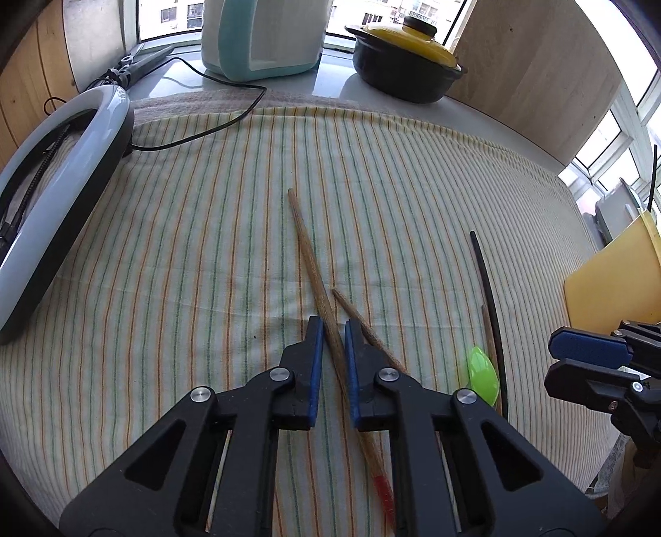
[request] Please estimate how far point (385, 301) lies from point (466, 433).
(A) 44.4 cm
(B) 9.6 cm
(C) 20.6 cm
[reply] B
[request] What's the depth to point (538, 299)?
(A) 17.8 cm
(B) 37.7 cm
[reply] A
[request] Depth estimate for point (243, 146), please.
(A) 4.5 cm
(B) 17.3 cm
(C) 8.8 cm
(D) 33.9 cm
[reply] B
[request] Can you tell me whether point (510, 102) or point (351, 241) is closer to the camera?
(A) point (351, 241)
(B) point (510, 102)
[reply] A
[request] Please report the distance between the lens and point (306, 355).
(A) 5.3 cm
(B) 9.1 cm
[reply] B
